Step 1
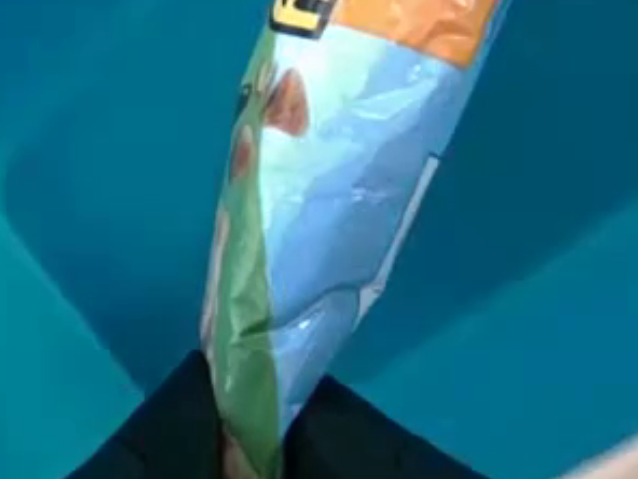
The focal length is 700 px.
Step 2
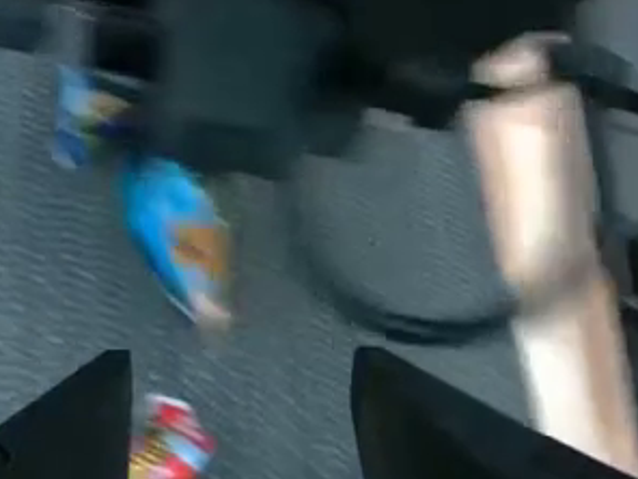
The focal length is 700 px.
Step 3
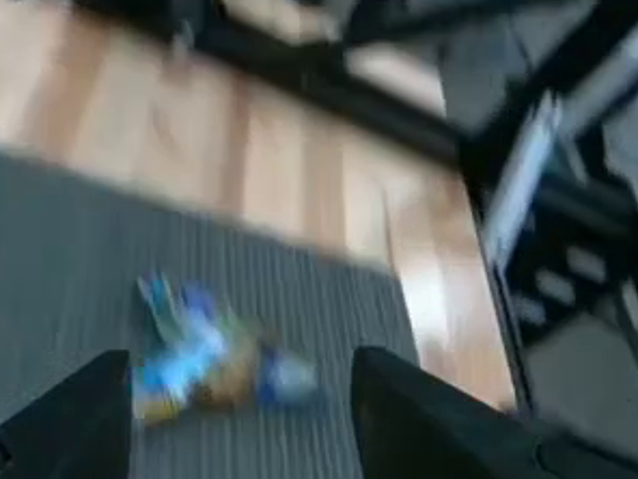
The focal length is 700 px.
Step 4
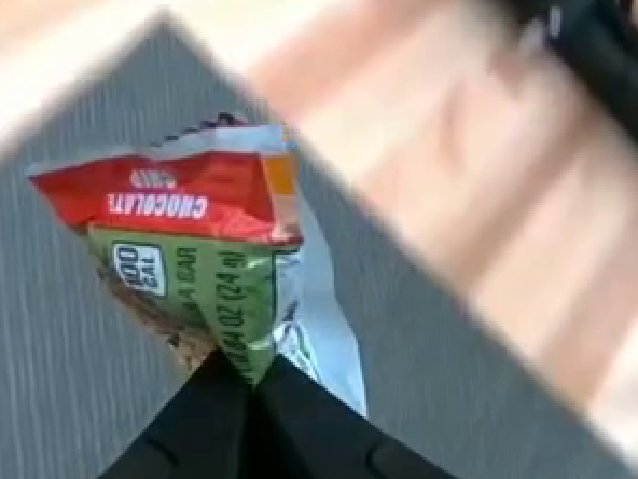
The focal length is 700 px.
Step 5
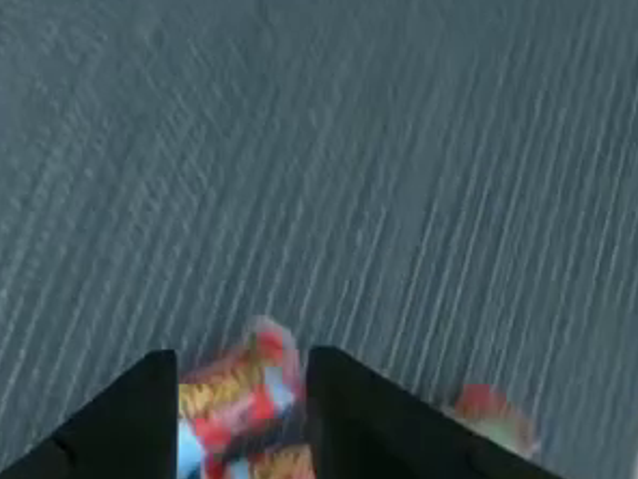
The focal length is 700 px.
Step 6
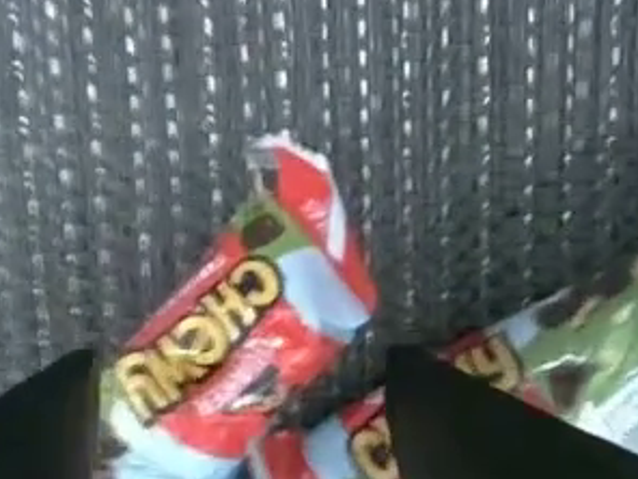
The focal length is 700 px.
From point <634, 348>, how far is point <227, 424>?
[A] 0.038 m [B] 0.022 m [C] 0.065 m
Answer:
C
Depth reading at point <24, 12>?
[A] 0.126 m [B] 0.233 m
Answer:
A
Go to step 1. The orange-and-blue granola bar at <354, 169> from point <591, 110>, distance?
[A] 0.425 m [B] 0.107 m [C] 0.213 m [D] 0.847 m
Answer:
B
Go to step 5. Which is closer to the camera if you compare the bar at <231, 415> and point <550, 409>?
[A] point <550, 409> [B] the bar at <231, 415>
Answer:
B
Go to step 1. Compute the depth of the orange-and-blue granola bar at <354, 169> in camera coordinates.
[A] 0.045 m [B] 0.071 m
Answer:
B
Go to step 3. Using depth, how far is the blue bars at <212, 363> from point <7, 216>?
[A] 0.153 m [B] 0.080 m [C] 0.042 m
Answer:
A
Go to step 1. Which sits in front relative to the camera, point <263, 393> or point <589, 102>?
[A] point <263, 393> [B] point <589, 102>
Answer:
A
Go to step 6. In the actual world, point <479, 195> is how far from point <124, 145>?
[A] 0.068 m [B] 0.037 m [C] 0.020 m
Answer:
A
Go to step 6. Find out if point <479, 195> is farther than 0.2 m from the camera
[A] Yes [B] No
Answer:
B
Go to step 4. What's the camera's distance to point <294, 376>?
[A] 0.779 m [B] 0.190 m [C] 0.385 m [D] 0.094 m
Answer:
D
